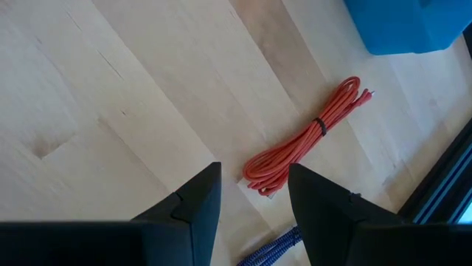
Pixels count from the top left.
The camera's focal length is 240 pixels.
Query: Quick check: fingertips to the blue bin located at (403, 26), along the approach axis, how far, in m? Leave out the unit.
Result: 0.14
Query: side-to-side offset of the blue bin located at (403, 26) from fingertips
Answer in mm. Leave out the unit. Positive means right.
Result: +145
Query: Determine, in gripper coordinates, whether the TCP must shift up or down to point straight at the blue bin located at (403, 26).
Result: up
